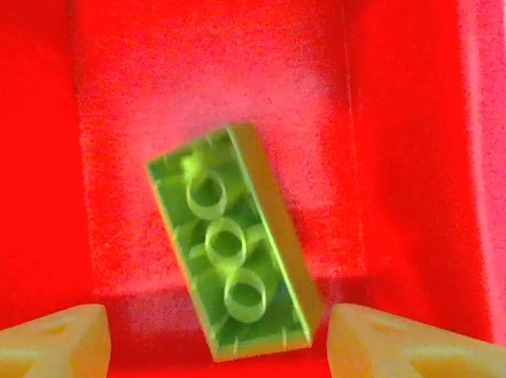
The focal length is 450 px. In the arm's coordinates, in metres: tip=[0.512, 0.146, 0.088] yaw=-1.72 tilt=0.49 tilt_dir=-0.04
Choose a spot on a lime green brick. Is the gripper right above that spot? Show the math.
Lime green brick: at (257, 301)
Spot straight below the gripper: (225, 280)
Offset right in the image ≈ 0.009 m
Offset up in the image ≈ -0.007 m
Image right, in the arm's axes = (cos(yaw), sin(yaw)) = (cos(-1.72), sin(-1.72)) = (-0.149, -0.989)
Image up, in the arm's axes = (-sin(yaw), cos(yaw)) = (0.989, -0.149)
Move = offset right × image right + offset up × image up = 0.009 × (-0.149, -0.989) + (-0.007) × (0.989, -0.149) = (-0.008, -0.008) m
Goal = tip + move = (0.512, 0.146) + (-0.008, -0.008) = (0.504, 0.138) m
Length of the move = √((-0.008)² + (-0.008)²) = 0.011 m
Lined up (within 0.02 m)? 0.011 < 0.02, so yes
